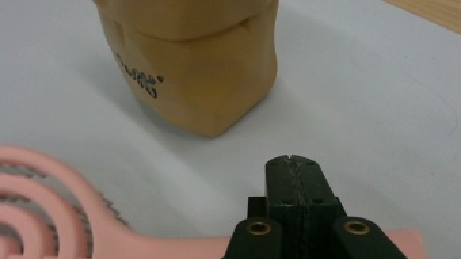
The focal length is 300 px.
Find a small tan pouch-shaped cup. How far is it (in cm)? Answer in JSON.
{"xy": [193, 45], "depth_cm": 10.3}
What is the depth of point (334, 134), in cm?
15.3
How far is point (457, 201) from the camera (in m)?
0.13
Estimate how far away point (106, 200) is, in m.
0.13
